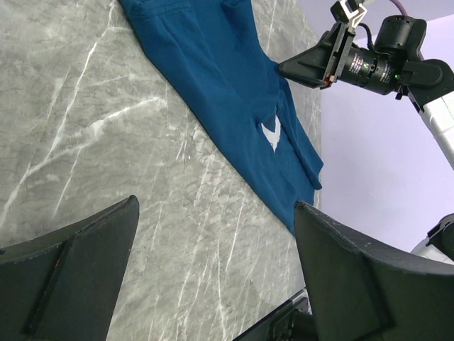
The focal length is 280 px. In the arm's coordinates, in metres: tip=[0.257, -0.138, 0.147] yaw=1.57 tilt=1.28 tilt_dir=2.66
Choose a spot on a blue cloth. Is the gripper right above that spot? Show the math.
Blue cloth: pixel (202, 44)
Going straight down, the gripper lands at: (78, 204)
Gap right in the picture ~ 0.122 m
Gap up in the picture ~ 0.196 m
Picture right, in the arm's axes = (cos(yaw), sin(yaw)) = (cos(1.57), sin(1.57)) = (0.001, 1.000)
Picture up, in the arm's axes = (-sin(yaw), cos(yaw)) = (-1.000, 0.001)
Move = gap right * picture right + gap up * picture up = 0.122 * (0.001, 1.000) + 0.196 * (-1.000, 0.001) = (-0.196, 0.122) m
Goal = tip + move = (0.257, -0.138) + (-0.196, 0.122) = (0.061, -0.016) m
Length of the move = sqrt((-0.196)**2 + 0.122**2) = 0.231 m
Lined up (within 0.02 m)? 0.231 >= 0.02, so no
